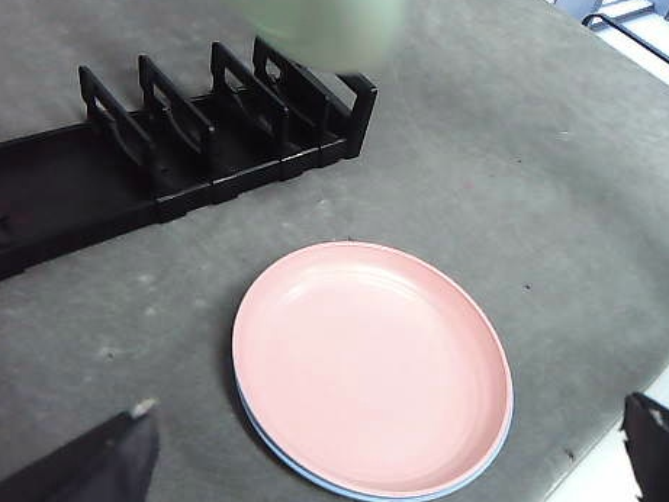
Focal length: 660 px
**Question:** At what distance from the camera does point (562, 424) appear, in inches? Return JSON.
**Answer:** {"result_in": 19.3}

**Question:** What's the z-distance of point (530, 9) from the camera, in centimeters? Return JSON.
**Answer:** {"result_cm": 99.6}

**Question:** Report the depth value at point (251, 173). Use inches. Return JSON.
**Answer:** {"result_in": 22.8}

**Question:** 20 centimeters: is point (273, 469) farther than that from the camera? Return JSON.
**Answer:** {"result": true}

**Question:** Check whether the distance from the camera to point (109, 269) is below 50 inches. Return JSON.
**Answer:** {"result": true}

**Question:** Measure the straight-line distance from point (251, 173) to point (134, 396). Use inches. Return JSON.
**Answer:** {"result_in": 8.7}

